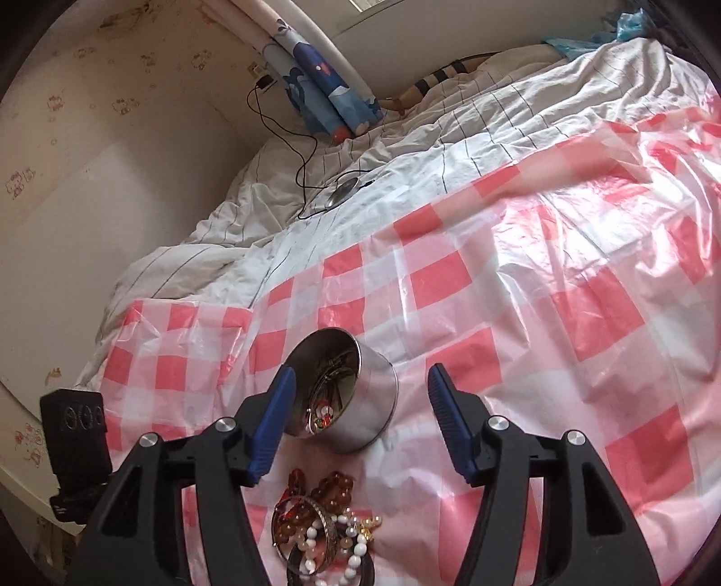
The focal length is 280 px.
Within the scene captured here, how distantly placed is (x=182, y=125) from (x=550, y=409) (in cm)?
131.9

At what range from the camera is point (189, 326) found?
0.398m

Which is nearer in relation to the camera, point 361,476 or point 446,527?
point 446,527

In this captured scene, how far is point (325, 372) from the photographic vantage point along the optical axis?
25.6 cm

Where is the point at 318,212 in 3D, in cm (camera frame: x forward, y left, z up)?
(63.7, 10.4, 21.8)

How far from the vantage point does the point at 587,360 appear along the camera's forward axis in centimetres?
12.3

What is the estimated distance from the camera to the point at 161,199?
0.708 meters

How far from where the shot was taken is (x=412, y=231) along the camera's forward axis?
0.328m

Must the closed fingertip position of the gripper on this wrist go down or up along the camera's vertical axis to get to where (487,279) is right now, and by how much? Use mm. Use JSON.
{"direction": "up", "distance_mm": 55}

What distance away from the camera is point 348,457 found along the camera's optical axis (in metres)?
0.196

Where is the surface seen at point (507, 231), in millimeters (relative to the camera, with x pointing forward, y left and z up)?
(224, -134, 65)

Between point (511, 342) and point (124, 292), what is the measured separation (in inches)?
23.98

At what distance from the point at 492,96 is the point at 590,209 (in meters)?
0.457

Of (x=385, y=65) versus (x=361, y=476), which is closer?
(x=361, y=476)

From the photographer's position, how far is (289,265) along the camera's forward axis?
1.704 ft

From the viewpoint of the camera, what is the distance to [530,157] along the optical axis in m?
0.235

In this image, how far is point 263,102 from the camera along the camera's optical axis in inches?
33.25

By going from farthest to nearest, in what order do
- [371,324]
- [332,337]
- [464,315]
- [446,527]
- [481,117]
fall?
[481,117]
[371,324]
[332,337]
[464,315]
[446,527]

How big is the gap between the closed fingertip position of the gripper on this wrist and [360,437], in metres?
0.084

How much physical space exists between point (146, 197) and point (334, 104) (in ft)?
2.219

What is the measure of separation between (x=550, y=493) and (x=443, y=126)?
0.672 m

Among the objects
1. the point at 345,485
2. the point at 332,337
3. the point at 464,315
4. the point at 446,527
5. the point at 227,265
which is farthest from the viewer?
the point at 227,265

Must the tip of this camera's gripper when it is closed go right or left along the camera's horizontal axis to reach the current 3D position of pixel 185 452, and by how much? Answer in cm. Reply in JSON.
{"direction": "left", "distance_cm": 5.5}

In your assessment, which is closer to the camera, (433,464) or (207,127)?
(433,464)

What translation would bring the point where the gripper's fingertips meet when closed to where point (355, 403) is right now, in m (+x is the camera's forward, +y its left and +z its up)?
(0.045, 0.005, -0.030)

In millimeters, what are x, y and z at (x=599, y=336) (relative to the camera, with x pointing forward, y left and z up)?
(124, -148, -21)

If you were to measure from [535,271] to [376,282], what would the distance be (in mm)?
175
